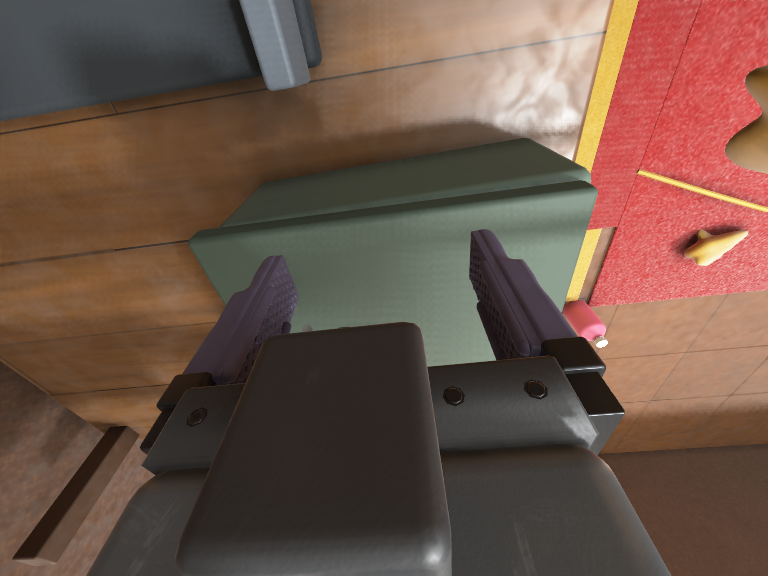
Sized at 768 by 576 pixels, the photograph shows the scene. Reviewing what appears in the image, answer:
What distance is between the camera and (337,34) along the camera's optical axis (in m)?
0.256

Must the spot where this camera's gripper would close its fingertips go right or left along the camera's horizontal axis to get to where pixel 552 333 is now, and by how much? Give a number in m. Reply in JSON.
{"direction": "right", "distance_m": 0.053}

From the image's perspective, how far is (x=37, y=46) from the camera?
239mm

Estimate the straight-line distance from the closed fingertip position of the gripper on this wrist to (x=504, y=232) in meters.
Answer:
0.113

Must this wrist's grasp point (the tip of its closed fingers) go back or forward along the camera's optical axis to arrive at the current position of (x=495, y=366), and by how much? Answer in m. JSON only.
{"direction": "back", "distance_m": 0.087}

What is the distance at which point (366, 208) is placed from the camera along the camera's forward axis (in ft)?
0.742

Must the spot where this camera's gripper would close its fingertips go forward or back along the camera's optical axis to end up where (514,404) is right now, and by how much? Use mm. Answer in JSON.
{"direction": "back", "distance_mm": 95}

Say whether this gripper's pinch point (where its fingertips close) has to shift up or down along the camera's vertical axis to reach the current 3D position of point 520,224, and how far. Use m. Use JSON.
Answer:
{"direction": "up", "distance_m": 0.034}

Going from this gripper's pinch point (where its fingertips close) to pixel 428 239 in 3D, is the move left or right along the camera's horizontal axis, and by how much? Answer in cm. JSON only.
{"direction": "right", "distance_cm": 3.6}

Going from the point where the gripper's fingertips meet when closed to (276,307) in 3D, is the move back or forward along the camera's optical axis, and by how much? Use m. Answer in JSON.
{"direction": "back", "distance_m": 0.019}

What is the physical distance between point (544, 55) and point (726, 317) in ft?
6.145

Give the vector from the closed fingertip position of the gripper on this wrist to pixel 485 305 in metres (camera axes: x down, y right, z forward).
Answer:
(0.020, 0.047, -0.027)

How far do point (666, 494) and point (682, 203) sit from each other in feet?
6.935

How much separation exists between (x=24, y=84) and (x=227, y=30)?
0.188m

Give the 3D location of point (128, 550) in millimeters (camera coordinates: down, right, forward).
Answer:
(45, -44, 51)

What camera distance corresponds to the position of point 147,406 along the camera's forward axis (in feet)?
1.988

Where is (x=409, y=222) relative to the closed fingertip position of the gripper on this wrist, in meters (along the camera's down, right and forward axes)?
(-0.035, 0.021, 0.056)

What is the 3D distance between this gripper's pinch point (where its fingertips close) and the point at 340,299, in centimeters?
10.7

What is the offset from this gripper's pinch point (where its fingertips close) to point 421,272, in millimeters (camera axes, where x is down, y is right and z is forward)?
(-1, 33, 82)

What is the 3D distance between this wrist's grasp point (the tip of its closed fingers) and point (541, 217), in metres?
0.132
